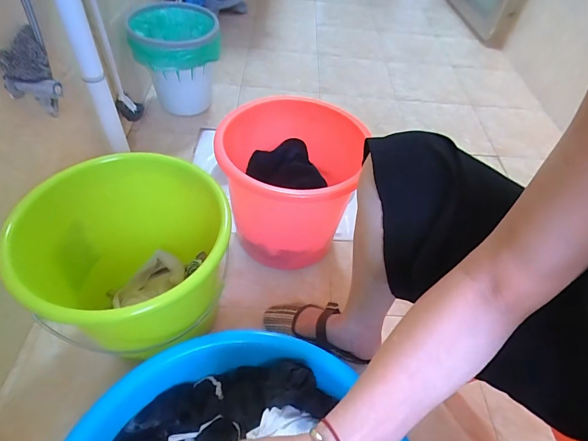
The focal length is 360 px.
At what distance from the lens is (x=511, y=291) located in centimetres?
31.0

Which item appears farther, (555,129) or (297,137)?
(555,129)

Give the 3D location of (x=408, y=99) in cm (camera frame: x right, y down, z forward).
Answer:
(44.7, -47.2, 140.3)

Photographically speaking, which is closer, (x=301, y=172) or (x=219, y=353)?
(x=219, y=353)

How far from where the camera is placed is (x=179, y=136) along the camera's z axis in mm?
1149

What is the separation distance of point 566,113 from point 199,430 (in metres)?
1.579

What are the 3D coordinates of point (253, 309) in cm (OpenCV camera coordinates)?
(-8.8, 19.6, 78.6)

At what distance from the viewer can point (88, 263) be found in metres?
0.708

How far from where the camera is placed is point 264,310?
2.569ft

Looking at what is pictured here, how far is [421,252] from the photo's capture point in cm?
45.6

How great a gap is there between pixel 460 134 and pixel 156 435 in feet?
4.204

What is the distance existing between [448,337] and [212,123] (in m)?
1.059

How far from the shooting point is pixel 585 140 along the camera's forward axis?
23.9 cm

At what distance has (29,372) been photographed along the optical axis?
2.108 ft

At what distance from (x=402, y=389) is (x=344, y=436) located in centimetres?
6.2

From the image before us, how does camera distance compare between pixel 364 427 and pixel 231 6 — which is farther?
pixel 231 6

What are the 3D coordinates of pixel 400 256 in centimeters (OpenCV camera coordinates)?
(14.1, 4.7, 47.5)

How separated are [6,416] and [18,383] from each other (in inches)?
2.02

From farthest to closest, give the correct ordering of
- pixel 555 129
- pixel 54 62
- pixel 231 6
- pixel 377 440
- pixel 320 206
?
pixel 231 6 → pixel 555 129 → pixel 54 62 → pixel 320 206 → pixel 377 440

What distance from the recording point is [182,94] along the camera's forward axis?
1.121 meters

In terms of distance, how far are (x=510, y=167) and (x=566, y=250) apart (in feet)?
3.584

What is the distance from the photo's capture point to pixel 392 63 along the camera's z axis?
5.005ft

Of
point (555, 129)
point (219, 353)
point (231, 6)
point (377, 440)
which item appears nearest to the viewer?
point (377, 440)
